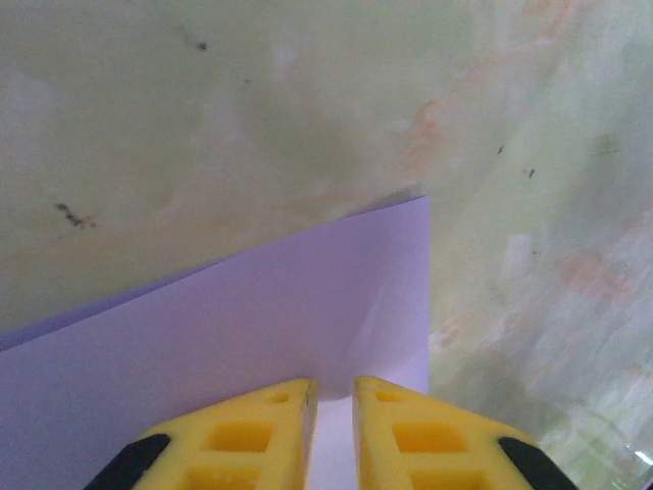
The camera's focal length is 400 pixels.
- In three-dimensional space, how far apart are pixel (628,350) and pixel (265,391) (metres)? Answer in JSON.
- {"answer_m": 0.21}
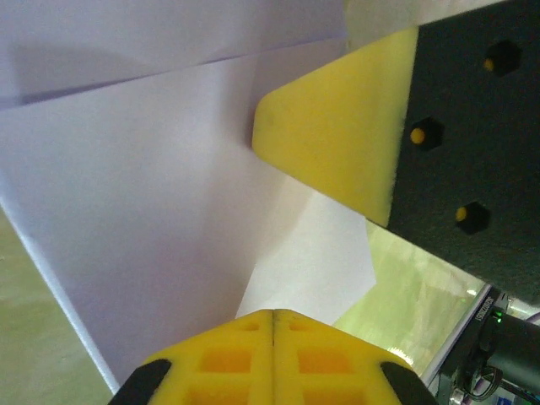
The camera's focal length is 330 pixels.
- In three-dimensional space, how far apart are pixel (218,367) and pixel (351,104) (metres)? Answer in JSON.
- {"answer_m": 0.06}
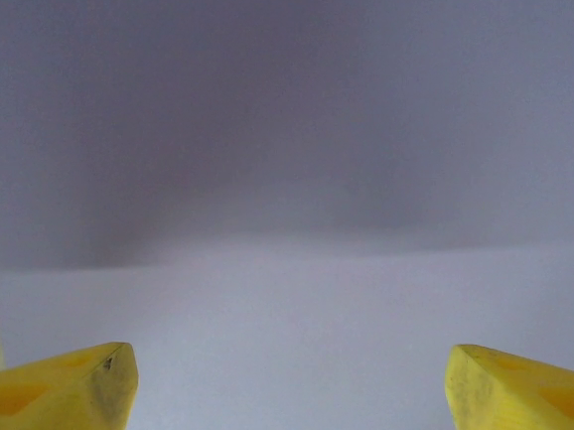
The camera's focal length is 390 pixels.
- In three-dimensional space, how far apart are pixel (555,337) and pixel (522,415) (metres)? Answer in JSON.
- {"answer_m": 0.09}
